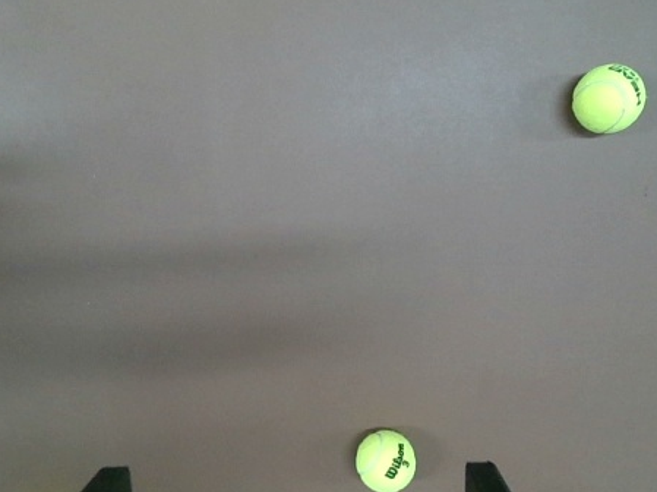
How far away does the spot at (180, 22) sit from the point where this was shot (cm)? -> about 59.8 cm
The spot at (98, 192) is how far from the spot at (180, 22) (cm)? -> about 20.3 cm
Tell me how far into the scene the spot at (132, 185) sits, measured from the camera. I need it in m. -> about 0.629 m
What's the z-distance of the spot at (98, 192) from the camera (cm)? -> about 63.2 cm
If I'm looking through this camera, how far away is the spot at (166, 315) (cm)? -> about 65.2 cm
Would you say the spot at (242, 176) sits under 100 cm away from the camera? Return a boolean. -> true
